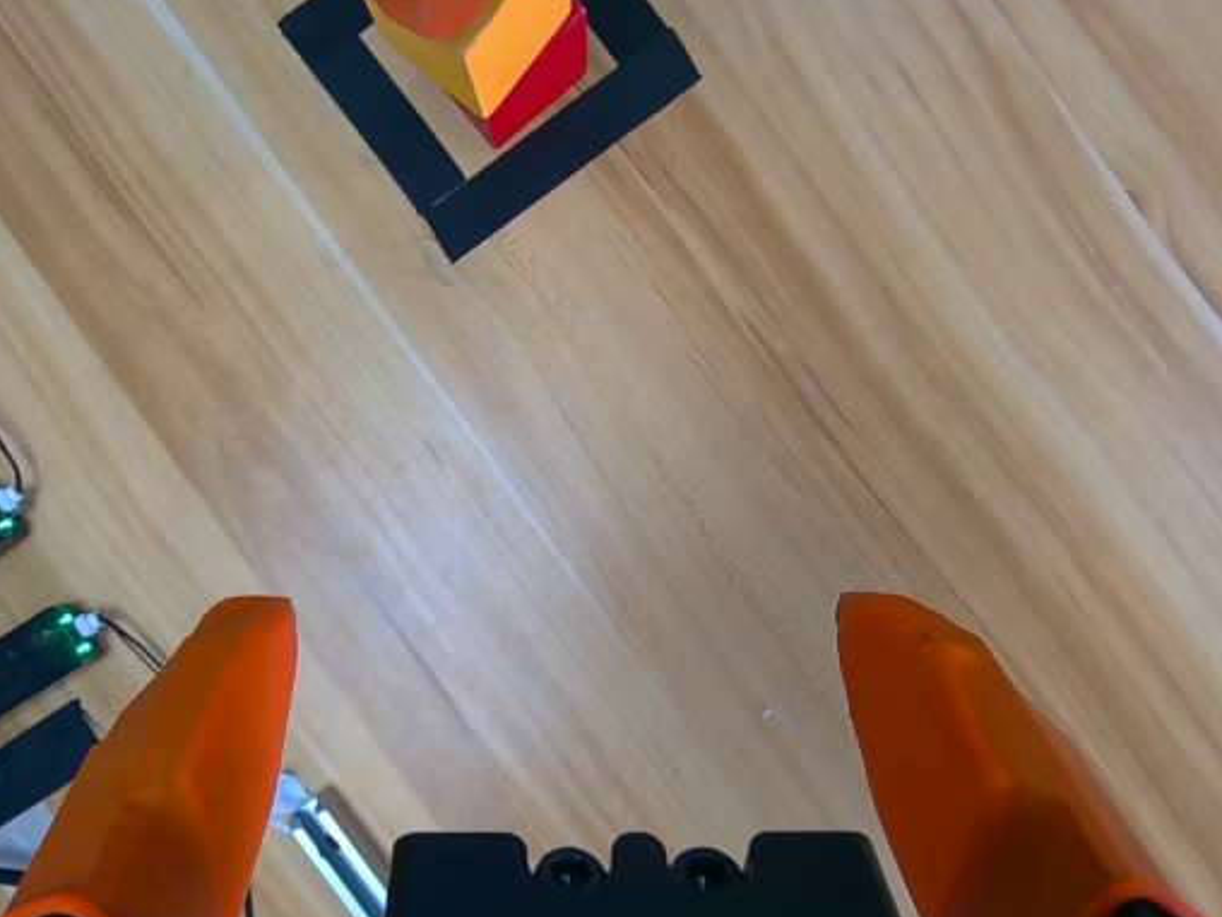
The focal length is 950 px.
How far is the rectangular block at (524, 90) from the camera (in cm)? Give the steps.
Physical size ≈ 4.5 cm
Endpoints: (482, 132), (589, 28)
Size in the image = √((589 - 482)² + (132 - 28)²) = 149 px
Distance from the camera = focal length · physical size / size in the image = 950 · 4.5 / 149 = 28.7 cm
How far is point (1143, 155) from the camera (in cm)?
30.0
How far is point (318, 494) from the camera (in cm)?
32.8
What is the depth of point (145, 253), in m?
0.33
